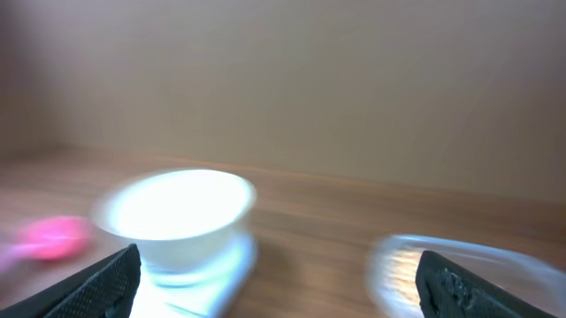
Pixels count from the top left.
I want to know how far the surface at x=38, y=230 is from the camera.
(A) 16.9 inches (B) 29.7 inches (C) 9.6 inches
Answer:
A
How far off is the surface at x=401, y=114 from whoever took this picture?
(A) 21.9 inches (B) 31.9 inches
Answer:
A
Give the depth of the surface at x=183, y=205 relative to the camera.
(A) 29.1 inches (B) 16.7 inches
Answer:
B
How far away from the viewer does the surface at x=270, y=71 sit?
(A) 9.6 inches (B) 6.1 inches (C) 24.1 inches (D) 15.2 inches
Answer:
C
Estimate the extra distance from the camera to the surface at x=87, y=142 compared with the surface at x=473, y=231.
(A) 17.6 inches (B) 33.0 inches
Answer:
A
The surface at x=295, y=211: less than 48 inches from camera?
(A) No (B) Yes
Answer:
B
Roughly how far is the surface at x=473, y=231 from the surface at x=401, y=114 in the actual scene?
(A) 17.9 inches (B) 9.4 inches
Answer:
B
